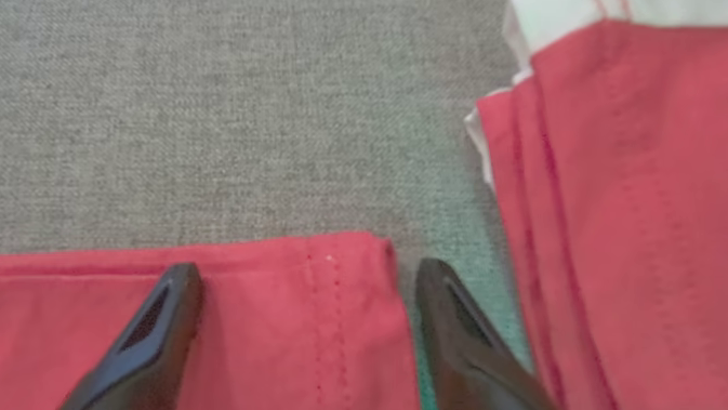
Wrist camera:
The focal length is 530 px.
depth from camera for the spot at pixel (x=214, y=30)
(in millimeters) It's 134 mm away.
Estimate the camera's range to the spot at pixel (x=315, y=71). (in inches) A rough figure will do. I'd say 5 in.
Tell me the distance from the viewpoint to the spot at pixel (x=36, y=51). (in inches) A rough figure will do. 5 in or so.
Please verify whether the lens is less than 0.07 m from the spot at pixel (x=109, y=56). No
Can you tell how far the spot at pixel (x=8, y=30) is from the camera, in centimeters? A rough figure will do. It's about 13 cm away.
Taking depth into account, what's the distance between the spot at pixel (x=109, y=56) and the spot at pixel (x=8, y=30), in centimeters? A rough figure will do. Somewhere around 3 cm.
